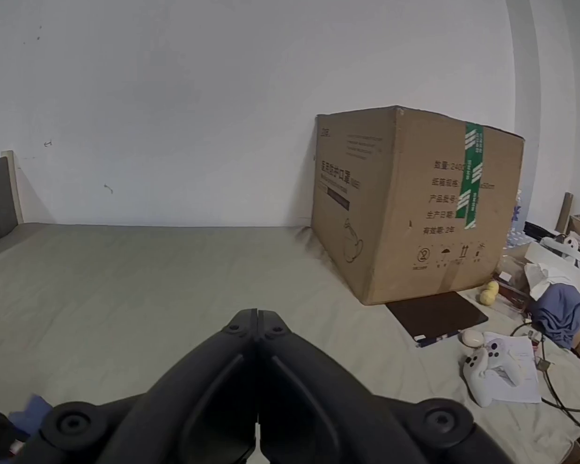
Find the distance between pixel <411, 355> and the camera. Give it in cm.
50.1 centimeters
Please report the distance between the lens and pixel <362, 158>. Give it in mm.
685 millimeters
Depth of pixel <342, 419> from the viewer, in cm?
5.5 centimeters
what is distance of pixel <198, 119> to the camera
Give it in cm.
96.2 centimeters
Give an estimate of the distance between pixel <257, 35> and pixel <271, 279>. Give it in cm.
93.7 centimeters
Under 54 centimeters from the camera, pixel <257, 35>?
nope
